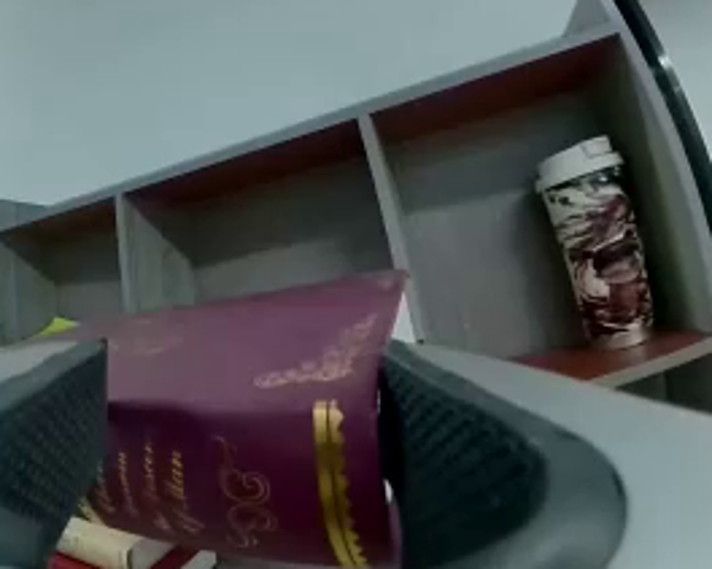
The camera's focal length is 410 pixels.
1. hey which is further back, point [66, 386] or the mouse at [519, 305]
I can't spot any mouse.
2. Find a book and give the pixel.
[249, 465]
